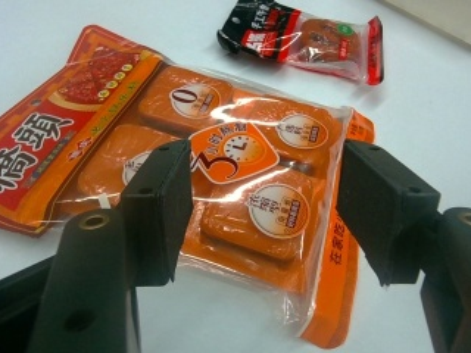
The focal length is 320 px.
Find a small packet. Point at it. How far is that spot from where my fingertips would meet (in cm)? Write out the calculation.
Where the fingertips would meet: pixel (261, 162), depth: about 10.8 cm
Small packet: pixel (333, 47), depth: about 28.9 cm
Ahead = object depth - fingertip depth = 28.9 - 10.8 = 18.1 cm
Right of the fingertips: about 7.3 cm
Down from the fingertips: about -11.3 cm
Total distance = sqrt(ahead^2 + right^2 + down^2) = sqrt(18.1^2 + 7.3^2 + (-11.3)^2) = 22.6 cm
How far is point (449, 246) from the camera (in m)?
0.069
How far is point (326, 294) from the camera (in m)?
0.172
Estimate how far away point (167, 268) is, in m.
0.083
